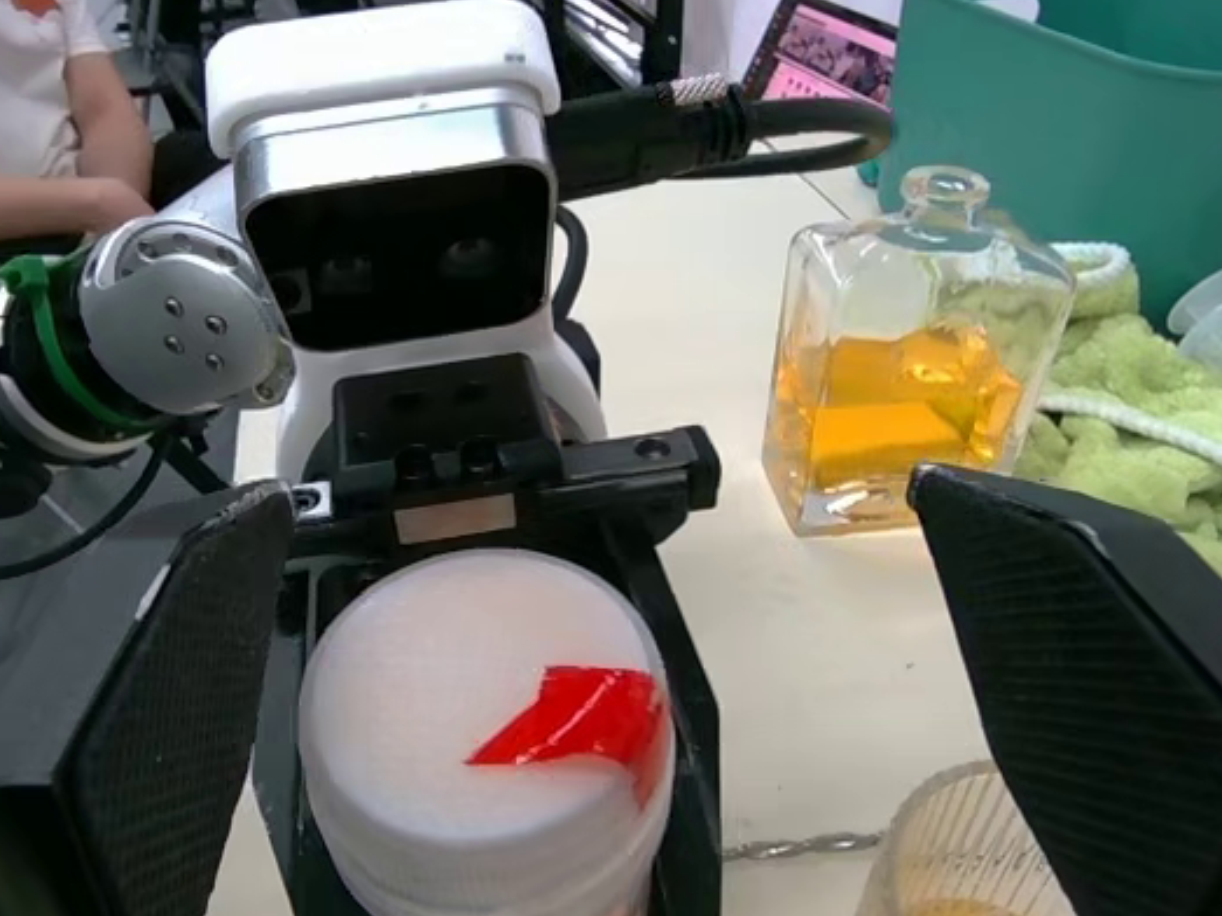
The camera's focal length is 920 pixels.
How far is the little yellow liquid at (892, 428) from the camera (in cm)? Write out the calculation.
Actual span ≈ 9.3 cm
Endpoints: (768, 439), (1012, 418)
Span in the image = sqrt((1012 - 768)^2 + (439 - 418)^2) = 245 px
Depth = focal length * actual span / span in the image = 920 * 9.3 / 245 = 34.9 cm
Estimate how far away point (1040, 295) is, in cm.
32.4
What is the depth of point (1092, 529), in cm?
7.3
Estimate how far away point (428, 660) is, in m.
0.10
